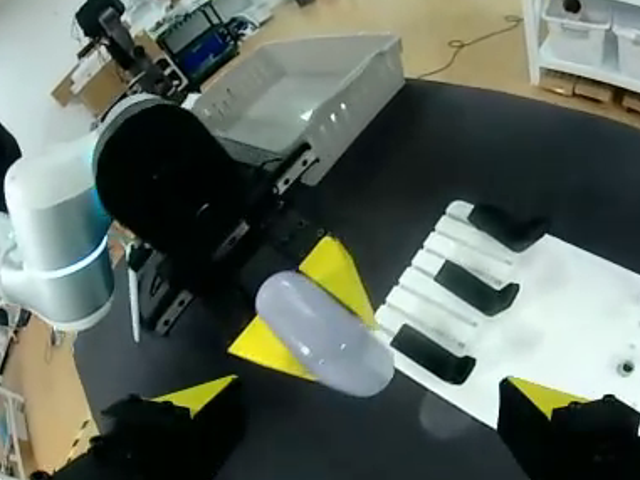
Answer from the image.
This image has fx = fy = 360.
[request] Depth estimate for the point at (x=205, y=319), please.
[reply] Close to 386 millimetres.
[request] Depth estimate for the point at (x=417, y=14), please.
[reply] Close to 2264 millimetres.
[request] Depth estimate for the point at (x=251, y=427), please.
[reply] Close to 290 millimetres.
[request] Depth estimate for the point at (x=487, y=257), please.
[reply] Close to 267 millimetres.
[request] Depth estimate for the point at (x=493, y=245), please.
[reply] Close to 271 millimetres.
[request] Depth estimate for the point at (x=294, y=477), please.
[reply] Close to 248 millimetres.
